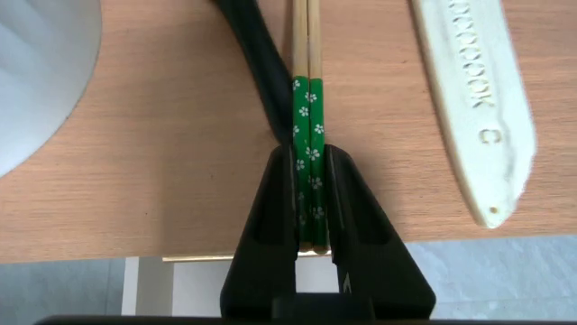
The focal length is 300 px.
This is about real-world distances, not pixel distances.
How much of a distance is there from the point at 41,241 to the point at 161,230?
5.2 centimetres

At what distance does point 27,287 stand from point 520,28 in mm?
1196

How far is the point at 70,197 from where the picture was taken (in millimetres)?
133

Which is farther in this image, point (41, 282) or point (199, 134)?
point (41, 282)

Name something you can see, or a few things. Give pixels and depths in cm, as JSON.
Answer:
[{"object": "black utensil handle", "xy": [257, 73], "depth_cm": 14.2}, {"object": "white-handled utensil", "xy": [473, 107], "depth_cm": 14.4}]

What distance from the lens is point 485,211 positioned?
5.25 inches

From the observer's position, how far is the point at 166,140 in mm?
143

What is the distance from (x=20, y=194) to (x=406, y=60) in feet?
0.66

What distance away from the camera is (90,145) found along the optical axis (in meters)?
0.14

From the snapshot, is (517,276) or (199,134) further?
(517,276)

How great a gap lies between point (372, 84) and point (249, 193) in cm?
8.7

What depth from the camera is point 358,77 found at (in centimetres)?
15.8

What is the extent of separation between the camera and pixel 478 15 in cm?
15.9

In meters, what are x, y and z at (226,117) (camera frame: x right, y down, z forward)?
(-0.031, -0.022, 0.148)

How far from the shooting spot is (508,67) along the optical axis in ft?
0.50

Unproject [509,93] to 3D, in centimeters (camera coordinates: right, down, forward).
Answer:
(11.1, -3.4, 14.6)

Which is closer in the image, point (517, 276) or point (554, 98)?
point (554, 98)

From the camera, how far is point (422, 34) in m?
0.16
